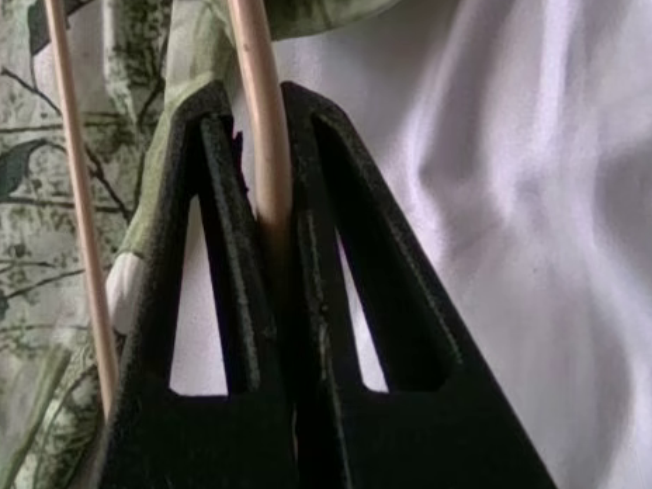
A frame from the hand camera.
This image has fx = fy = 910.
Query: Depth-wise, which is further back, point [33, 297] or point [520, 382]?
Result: Point [33, 297].
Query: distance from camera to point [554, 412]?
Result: Approx. 204 millimeters.
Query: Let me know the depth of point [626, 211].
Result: Approx. 194 millimeters.
